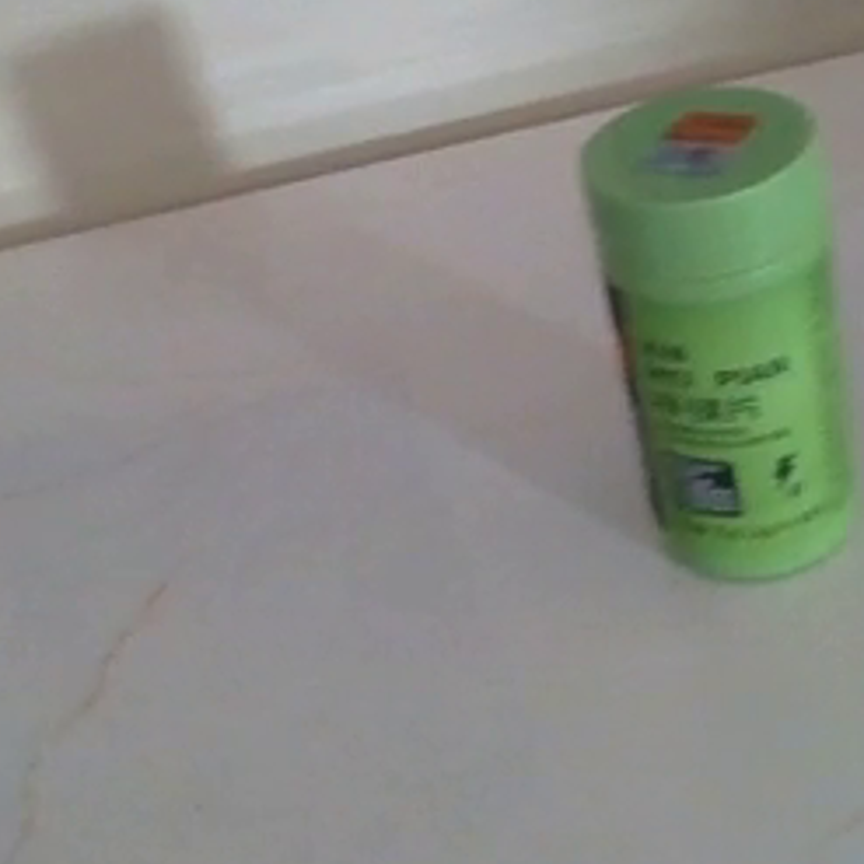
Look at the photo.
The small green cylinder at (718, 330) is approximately five centimetres in width.
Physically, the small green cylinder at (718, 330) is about twelve centimetres in length.
